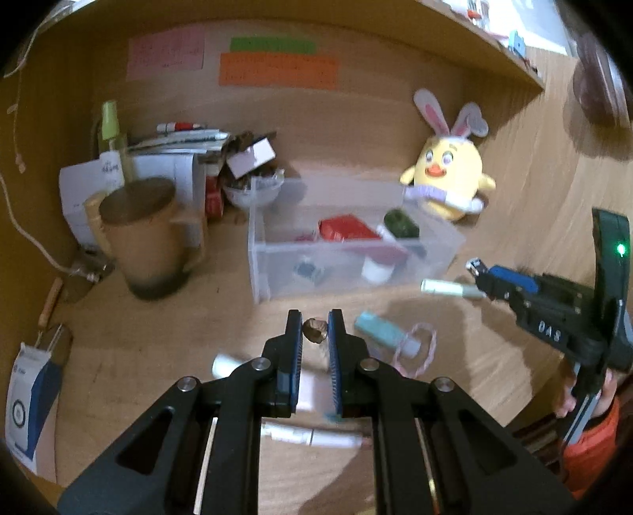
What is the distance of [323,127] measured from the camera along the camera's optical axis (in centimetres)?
41.6

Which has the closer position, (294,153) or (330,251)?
(330,251)

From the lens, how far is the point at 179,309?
23.4 cm

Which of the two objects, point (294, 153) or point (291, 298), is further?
point (294, 153)

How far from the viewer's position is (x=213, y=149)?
266 millimetres

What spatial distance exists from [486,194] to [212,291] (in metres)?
0.546

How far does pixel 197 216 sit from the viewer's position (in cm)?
21.9

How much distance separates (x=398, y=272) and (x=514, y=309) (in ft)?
0.496

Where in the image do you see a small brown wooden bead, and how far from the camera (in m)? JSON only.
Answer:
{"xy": [315, 330], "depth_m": 0.126}

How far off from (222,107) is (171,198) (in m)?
0.243

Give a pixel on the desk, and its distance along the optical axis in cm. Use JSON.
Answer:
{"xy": [158, 357], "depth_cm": 18.6}

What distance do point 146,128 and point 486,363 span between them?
0.619m

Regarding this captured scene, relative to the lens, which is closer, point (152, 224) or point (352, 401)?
point (352, 401)

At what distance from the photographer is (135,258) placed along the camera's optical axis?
7.61 inches

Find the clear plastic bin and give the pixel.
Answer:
[348,254]

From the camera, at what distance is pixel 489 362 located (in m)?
0.212

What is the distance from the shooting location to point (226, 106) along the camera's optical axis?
1.124 feet

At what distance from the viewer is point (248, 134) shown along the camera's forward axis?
0.341 metres

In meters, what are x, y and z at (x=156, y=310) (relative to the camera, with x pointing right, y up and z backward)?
(-0.179, -0.061, -0.226)

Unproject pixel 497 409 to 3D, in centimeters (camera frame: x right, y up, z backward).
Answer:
(19.1, -16.1, -16.3)
